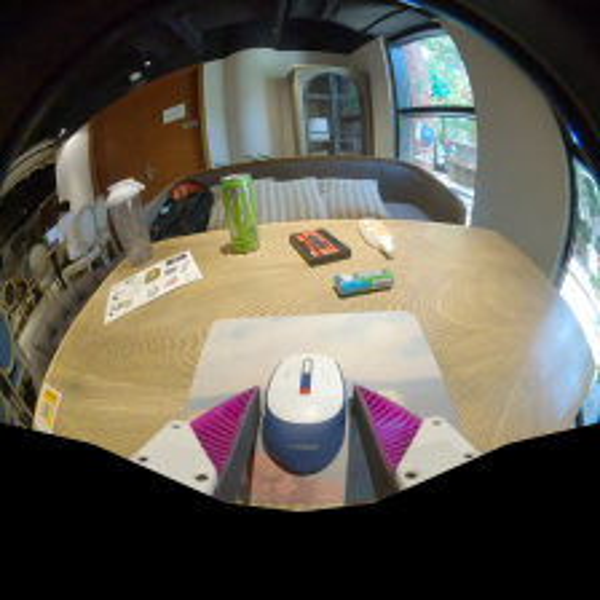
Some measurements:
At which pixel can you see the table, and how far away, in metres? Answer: 483,309, 0.275 m
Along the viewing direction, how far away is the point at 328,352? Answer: 0.246 m
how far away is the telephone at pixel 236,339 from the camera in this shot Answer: No telephone in this image
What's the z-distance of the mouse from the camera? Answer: 0.152 m
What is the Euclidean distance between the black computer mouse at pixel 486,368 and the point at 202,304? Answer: No black computer mouse in this image
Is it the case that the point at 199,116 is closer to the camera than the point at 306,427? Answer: No
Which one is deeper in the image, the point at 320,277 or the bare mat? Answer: Not in frame
